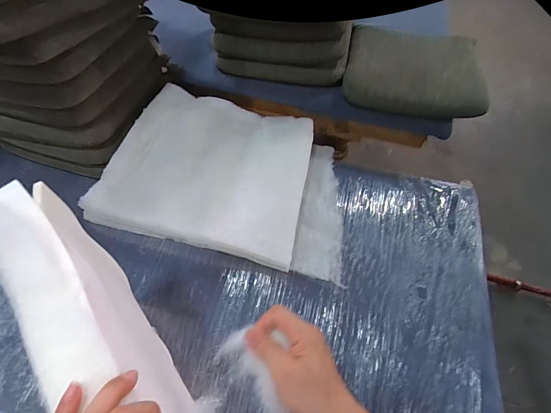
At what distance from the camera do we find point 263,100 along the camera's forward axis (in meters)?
1.104

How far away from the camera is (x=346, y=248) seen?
86.4 centimetres

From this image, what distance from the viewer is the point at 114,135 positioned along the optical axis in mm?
913

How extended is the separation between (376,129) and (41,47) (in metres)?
0.918

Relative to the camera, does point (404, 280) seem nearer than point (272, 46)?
Yes

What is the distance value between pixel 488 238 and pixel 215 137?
1.636 metres

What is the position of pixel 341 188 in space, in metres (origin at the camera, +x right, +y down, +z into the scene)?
(0.203, -0.054, 0.986)

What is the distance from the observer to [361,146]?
1.980m

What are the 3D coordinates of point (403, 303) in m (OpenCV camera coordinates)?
(0.314, 0.240, 0.784)

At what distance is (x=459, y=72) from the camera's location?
102.3cm

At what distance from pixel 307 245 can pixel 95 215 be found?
1.867ft

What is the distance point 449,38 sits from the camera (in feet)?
3.602

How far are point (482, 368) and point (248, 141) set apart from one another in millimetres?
813

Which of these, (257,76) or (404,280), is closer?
(404,280)

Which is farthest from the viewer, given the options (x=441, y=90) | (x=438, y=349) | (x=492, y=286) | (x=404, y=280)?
(x=492, y=286)

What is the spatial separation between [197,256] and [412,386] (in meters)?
0.577

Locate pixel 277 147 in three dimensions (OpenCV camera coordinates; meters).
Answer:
(0.007, -0.177, 0.956)

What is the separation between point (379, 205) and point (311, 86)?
1.451 feet

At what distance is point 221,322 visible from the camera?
0.752 metres

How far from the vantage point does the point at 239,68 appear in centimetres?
106.6

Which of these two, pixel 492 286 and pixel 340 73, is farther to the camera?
pixel 492 286

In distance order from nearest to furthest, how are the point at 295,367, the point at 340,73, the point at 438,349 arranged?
the point at 295,367
the point at 438,349
the point at 340,73

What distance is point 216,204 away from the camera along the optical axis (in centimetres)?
83.9
